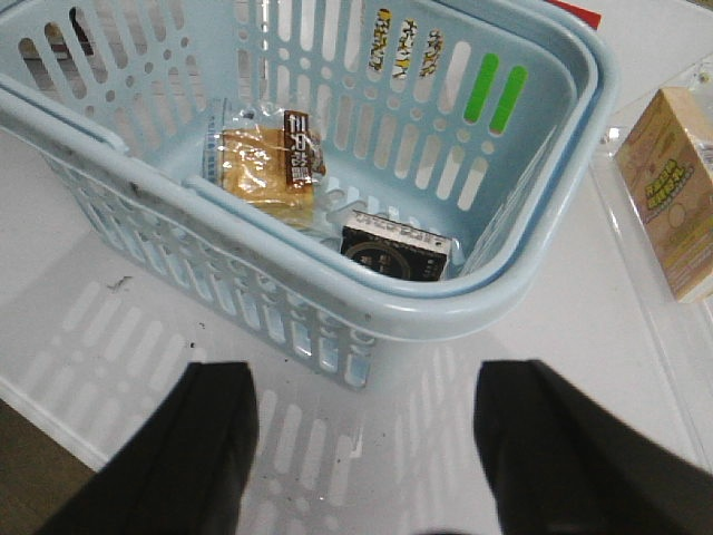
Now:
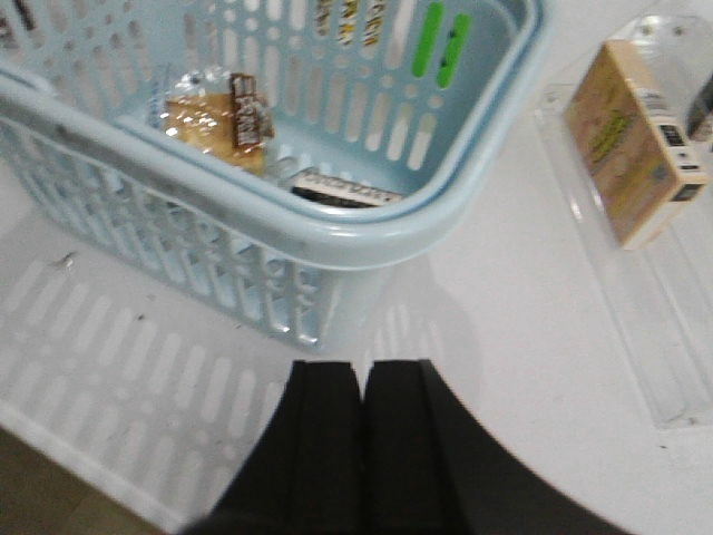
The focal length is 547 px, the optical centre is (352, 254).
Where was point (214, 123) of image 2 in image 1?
[268, 157]
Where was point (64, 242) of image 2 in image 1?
[118, 266]
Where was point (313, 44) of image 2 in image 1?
[366, 85]
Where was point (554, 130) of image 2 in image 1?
[605, 171]
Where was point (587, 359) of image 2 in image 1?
[633, 415]
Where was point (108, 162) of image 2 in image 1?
[178, 220]
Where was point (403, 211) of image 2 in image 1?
[467, 288]
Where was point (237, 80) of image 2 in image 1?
[292, 117]
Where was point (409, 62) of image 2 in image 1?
[462, 109]
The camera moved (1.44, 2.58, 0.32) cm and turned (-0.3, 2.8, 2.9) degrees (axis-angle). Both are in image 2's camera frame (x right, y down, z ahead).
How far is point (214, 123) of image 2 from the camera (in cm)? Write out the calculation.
Same point in image 1: (268, 157)
Lens distortion: small
Without the rotation = (268, 157) rotated by (0.3, -2.8, -2.9) degrees = (235, 158)
Disparity in y = 158 − 123 = 35 px
Pixels from centre = 158 − 254 = -96 px
Depth = (focal length × move down − pixels from centre × move ahead) / disparity = (547 × 2.58 − (-96) × 0.32) / 35 = (1411.26 − (-30.72)) / 35 = 1441.98 / 35 = 41.2 cm
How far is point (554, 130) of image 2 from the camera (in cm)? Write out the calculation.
Same point in image 1: (605, 171)
Lens distortion: small
Without the rotation = (605, 171) rotated by (0.3, -2.8, -2.9) degrees = (569, 158)
Disparity in y = 158 − 130 = 28 px
Pixels from centre = 158 − 254 = -96 px
Depth = (focal length × move down − pixels from centre × move ahead) / disparity = (547 × 2.58 − (-96) × 0.32) / 28 = (1411.26 − (-30.72)) / 28 = 1441.98 / 28 = 51.5 cm
